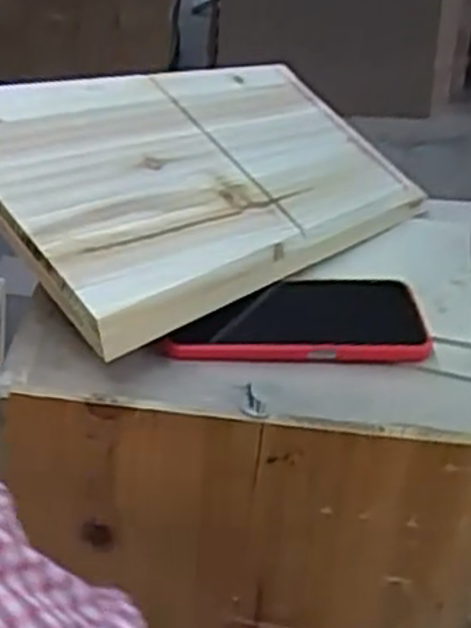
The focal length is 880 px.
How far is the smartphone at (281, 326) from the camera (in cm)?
56.8
